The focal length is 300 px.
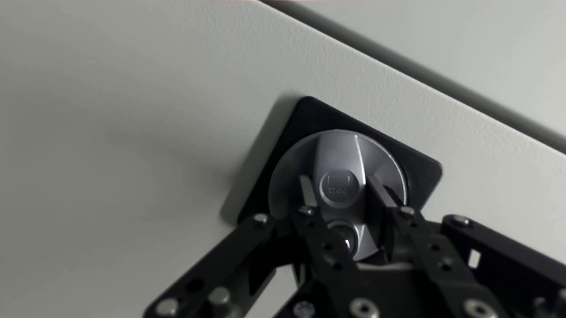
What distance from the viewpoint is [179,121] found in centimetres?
17.2

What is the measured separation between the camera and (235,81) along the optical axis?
166mm

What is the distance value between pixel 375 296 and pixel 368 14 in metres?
0.14

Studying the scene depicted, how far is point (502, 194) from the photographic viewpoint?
0.528 feet

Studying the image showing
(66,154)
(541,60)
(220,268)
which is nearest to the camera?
(220,268)

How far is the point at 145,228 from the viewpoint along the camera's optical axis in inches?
7.15

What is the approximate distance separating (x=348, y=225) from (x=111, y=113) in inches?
5.79

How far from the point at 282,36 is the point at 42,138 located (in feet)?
0.50

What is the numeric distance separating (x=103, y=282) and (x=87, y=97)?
114mm

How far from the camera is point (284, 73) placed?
0.16 meters

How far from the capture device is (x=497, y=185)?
0.527ft

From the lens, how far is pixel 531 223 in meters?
0.16

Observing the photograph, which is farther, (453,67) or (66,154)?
(66,154)

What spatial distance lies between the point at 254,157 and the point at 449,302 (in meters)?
0.12

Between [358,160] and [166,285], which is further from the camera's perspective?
[166,285]

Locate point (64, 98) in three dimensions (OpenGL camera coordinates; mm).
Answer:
(-124, 35, -176)

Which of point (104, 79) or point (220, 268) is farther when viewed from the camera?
point (104, 79)

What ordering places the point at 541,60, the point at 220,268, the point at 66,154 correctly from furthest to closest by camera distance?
the point at 66,154 > the point at 541,60 > the point at 220,268

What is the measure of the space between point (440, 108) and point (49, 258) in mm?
246

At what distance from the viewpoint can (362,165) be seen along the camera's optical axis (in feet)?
0.52

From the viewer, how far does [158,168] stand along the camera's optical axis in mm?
176

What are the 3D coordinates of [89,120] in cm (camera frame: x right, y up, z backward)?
(-11.0, 2.2, -17.6)

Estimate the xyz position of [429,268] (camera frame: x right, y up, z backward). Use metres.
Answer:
(0.042, -0.031, -0.085)
